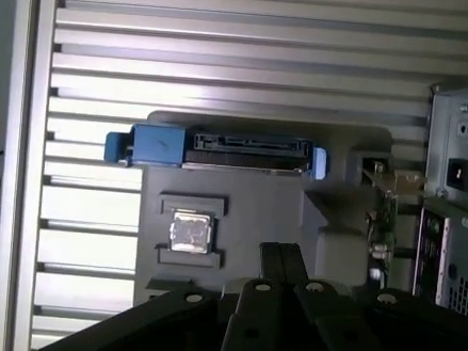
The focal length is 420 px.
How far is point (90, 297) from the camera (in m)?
0.377
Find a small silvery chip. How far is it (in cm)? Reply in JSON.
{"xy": [191, 228], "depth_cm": 35.7}
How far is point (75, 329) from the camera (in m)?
0.378
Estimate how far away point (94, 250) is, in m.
0.376
